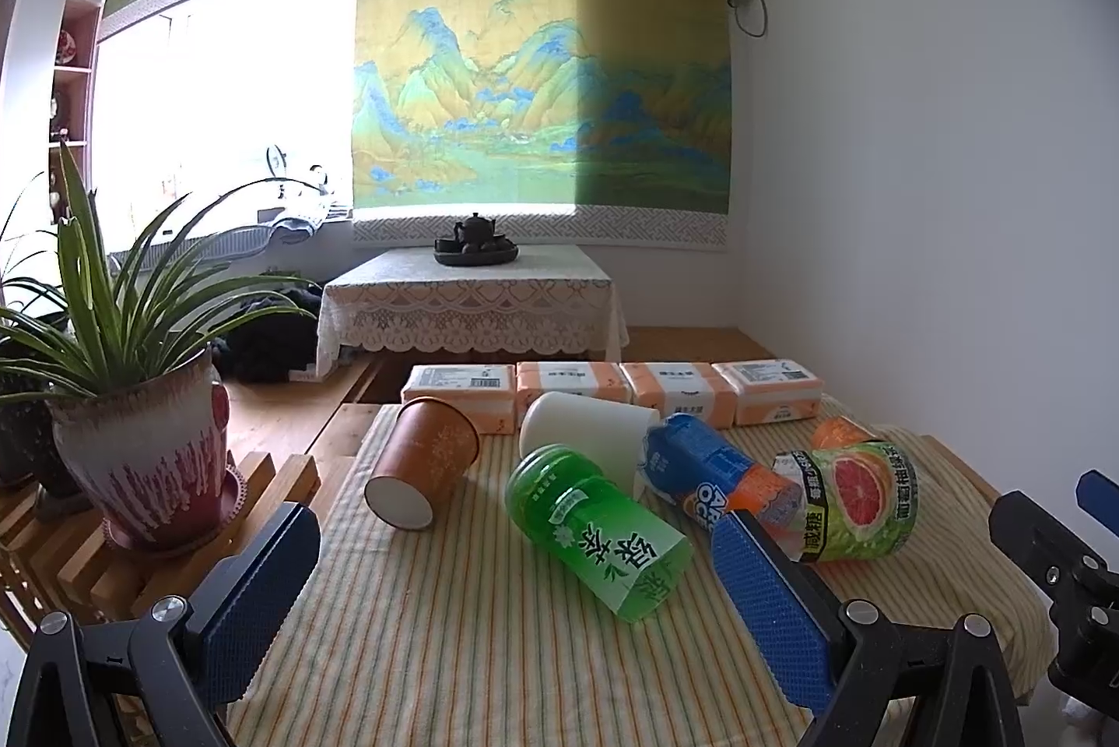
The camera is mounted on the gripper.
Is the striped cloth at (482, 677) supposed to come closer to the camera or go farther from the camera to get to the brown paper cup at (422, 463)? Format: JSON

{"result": "farther"}

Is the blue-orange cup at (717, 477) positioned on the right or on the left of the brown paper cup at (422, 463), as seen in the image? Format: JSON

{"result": "right"}

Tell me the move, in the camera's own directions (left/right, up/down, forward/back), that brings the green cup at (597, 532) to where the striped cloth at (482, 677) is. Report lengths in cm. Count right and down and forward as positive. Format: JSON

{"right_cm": -6.4, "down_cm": 7.3, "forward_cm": -3.9}

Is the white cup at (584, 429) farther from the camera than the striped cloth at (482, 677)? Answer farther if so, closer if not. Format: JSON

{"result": "farther"}

